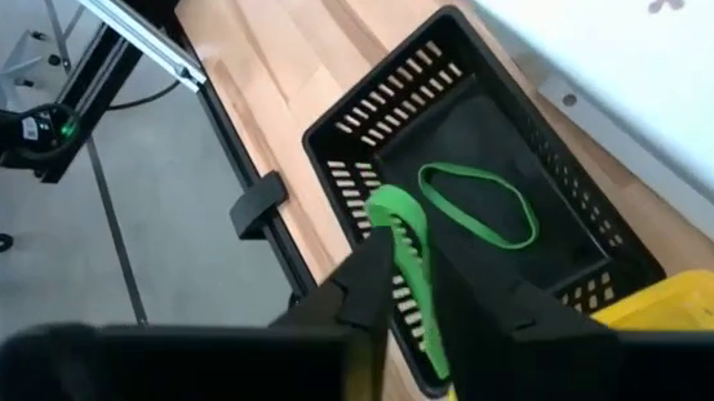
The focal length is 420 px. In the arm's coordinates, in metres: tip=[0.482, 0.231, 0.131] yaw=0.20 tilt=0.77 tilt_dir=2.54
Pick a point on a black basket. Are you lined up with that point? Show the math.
Black basket: pixel (438, 108)
Where the gripper would land if lowered vertically: (536, 242)
Offset right in the image ≈ -0.053 m
Offset up in the image ≈ 0.082 m
Image right, in the arm's axes = (cos(yaw), sin(yaw)) = (cos(0.20), sin(0.20)) = (0.980, 0.199)
Image up, in the arm's axes = (-sin(yaw), cos(yaw)) = (-0.199, 0.980)
Move = offset right × image right + offset up × image up = -0.053 × (0.980, 0.199) + 0.082 × (-0.199, 0.980) = (-0.068, 0.070) m
Goal = tip + move = (0.482, 0.231) + (-0.068, 0.070) = (0.414, 0.301) m
Distance to move = √((-0.068)² + 0.070²) = 0.098 m
Lined up (within 0.02 m)? 0.098 ≥ 0.02, so no
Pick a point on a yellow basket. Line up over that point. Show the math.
Yellow basket: pixel (690, 302)
Where the gripper would land if lowered vertically: (536, 242)
Offset right in the image ≈ 0.062 m
Offset up in the image ≈ -0.020 m
Image right, in the arm's axes = (cos(yaw), sin(yaw)) = (cos(0.20), sin(0.20)) = (0.980, 0.199)
Image up, in the arm's axes = (-sin(yaw), cos(yaw)) = (-0.199, 0.980)
Move = offset right × image right + offset up × image up = 0.062 × (0.980, 0.199) + (-0.020) × (-0.199, 0.980) = (0.065, -0.007) m
Goal = tip + move = (0.482, 0.231) + (0.065, -0.007) = (0.547, 0.224) m
Distance to move = √(0.065² + (-0.007)²) = 0.065 m
Lined up before the move (within 0.02 m)? 0.065 ≥ 0.02, so no
